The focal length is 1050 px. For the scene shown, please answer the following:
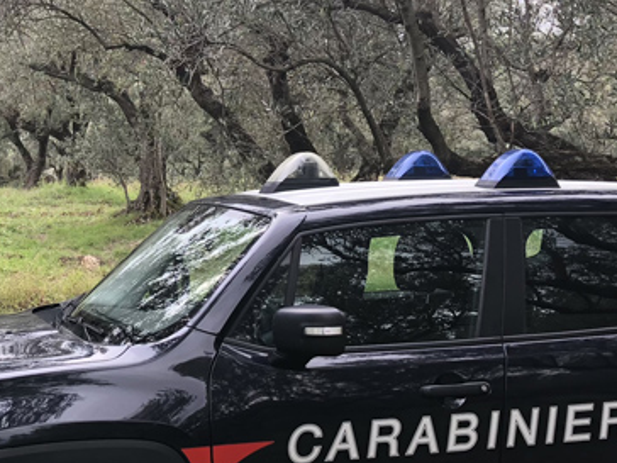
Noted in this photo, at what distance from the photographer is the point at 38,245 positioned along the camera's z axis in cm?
1844

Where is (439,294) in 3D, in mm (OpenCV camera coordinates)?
(510, 254, 4449)

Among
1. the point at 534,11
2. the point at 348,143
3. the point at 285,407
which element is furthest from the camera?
the point at 348,143

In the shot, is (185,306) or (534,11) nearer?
(185,306)

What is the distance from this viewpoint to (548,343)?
14.7 ft

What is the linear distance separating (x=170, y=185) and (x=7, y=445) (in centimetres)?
2468

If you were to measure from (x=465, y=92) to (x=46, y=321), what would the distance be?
6.52 meters

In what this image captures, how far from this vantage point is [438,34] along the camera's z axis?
948cm

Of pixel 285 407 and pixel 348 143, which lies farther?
pixel 348 143

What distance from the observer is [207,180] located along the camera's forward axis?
82.0 ft

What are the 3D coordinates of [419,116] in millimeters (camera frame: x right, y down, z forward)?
(945, -1028, 9747)

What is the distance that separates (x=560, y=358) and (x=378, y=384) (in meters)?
0.78

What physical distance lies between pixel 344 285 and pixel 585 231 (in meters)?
1.11

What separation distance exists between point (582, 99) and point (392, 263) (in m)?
6.35

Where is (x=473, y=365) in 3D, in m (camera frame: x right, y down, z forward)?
(0.63, 0.53, 4.34)

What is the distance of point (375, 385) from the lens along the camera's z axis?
4.16 meters

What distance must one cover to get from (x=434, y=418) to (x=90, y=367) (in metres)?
1.35

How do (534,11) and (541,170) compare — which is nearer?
(541,170)

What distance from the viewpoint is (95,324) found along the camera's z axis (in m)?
4.52

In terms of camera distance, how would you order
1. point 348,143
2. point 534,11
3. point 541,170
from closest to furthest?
point 541,170
point 534,11
point 348,143

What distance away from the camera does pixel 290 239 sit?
428cm

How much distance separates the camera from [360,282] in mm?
4332

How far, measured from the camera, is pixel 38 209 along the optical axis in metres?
25.6
